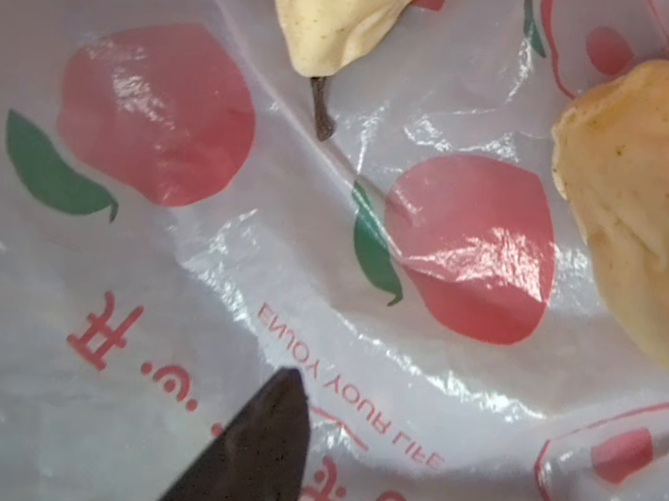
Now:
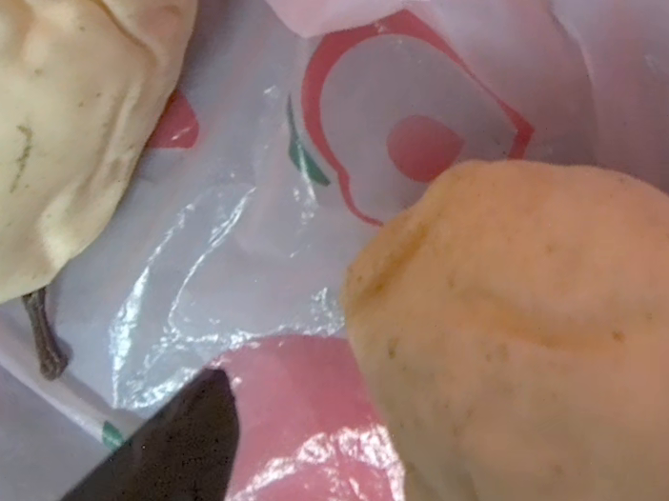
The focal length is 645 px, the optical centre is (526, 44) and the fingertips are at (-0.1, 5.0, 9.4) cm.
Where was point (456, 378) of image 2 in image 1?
[668, 169]
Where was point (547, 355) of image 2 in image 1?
out of view
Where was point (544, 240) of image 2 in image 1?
out of view
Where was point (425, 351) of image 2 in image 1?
[647, 152]
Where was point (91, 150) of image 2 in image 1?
out of view
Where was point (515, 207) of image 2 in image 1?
out of view
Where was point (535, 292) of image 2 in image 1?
out of view
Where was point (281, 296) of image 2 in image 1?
[483, 129]
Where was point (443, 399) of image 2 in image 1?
[659, 179]
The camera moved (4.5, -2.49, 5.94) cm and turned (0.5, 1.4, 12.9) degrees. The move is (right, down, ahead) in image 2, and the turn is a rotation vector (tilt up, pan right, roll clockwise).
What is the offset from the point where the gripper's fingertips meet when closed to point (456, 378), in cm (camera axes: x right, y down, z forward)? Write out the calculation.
Match in image 1: (668, 169)
Lens distortion: small
Without the rotation = (668, 169) rotated by (-0.5, -1.4, -12.9) degrees = (677, 141)
Shift in y = 141 - 378 = -237 px
Pixels from centre = 141 - 44 = 97 px
Depth = (focal length × move down - pixels from centre × move ahead) / shift = (645 × (-2.49) - 97 × 5.94) / (-237) = (-1606.05 - 576.18) / (-237) = -2182.23 / (-237) = 9.2 cm
Right of the camera ≈ -1.0 cm
Down from the camera ≈ 4.5 cm
Offset = (right, down, depth) - fingertips = (-1.0, 4.5, 9.2) - (-0.1, 5.0, 9.4) = (-0.9, -0.5, -0.2) cm
Would the fingertips close on that exact spot? yes
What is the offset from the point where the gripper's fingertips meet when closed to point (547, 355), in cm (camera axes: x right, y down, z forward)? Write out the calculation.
Match in image 1: out of view, so can't triangulate
Depth by eye ≈ 8.9 cm
Right of the camera ≈ 0.3 cm
Down from the camera ≈ 4.0 cm
Offset = (right, down, depth) - fingertips = (0.3, 4.0, 8.9) - (-0.1, 5.0, 9.4) = (0.4, -1.0, -0.5) cm
Would the fingertips close on that exact spot? maybe
